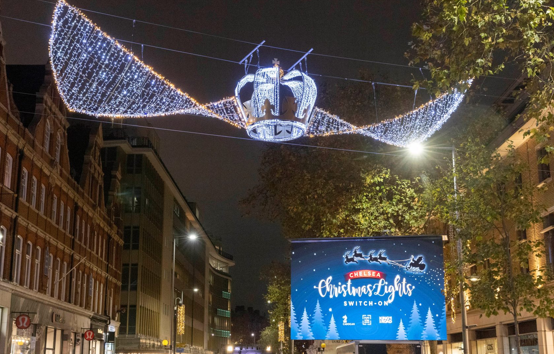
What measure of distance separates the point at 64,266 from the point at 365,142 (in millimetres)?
17953

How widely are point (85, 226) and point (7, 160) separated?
565 inches

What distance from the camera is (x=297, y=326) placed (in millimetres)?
20088

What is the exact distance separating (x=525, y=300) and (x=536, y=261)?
10721 millimetres

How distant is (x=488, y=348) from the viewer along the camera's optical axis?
1268 inches

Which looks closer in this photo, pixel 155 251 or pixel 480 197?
pixel 480 197

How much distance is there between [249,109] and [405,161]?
50.1ft

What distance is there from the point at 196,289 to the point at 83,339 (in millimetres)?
16048

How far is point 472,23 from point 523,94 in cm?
1761

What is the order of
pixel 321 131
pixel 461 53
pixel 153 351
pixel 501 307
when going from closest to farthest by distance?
1. pixel 461 53
2. pixel 501 307
3. pixel 321 131
4. pixel 153 351

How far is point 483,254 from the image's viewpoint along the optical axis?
60.7 feet

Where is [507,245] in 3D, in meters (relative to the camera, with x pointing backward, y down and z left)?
(-18.32, 1.77, -5.98)

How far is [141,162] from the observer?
65769mm

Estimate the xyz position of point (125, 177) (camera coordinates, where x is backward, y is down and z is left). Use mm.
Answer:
(-64876, 62, 13870)

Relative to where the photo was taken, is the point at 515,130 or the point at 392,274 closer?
the point at 392,274

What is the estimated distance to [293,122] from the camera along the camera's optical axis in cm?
1590

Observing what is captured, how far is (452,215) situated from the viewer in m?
21.0

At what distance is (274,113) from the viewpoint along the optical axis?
1603cm

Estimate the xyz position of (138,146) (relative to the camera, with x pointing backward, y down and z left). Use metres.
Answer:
(-65.17, -2.84, 12.69)

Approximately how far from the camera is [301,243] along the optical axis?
66.7 ft

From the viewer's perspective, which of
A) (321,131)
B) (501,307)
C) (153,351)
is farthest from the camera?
(153,351)

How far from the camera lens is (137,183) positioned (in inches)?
2561

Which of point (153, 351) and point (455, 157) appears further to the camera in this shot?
point (153, 351)
